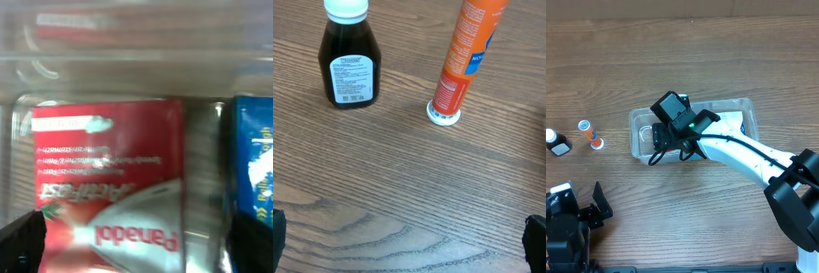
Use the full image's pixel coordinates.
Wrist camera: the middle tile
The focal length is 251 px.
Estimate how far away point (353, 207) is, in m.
0.194
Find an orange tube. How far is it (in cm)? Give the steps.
Pixel: (465, 50)
Opposite edges: (448, 50), (479, 63)
Span in pixels = √((479 − 448)² + (63 − 50)²) = 34 px
Actual span ≈ 2.6 cm
Distance from the camera = focal length × actual span ÷ span in pixels = 251 × 2.6 ÷ 34 = 19.2 cm
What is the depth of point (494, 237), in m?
0.193
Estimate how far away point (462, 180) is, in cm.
21.8
